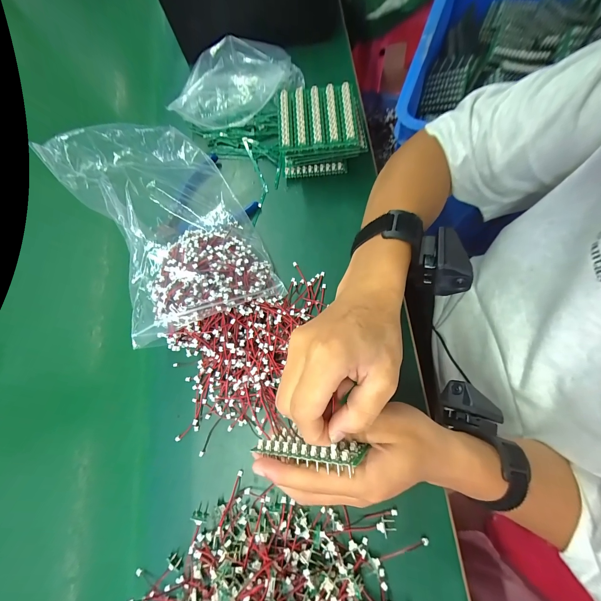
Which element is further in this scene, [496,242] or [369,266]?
[496,242]

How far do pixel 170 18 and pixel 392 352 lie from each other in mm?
533

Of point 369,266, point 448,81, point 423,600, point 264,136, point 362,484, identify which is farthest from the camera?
point 448,81

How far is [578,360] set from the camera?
0.25 m

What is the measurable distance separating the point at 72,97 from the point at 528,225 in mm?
902

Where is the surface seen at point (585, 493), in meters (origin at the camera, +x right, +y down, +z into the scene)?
(0.248, 0.168, 0.234)

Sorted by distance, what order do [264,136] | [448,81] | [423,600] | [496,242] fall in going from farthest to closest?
[448,81] > [264,136] > [496,242] > [423,600]

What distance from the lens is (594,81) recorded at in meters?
0.19

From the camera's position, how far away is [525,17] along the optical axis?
0.61m

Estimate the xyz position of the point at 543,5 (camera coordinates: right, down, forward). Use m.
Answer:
(0.539, -0.655, 0.597)

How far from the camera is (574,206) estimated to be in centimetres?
23.2

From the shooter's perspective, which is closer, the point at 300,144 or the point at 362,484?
the point at 362,484

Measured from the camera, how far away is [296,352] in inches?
6.89

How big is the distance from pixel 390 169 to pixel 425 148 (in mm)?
39

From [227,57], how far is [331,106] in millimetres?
169

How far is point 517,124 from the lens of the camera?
226mm

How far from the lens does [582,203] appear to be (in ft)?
0.75

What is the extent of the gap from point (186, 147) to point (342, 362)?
32.0cm

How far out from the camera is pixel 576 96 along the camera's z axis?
196 mm

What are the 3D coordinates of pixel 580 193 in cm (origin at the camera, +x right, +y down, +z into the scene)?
(23.2, -8.9, 22.3)

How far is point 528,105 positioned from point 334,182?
7.61 inches

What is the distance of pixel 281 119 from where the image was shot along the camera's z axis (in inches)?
12.24

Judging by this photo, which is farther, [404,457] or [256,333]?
[256,333]
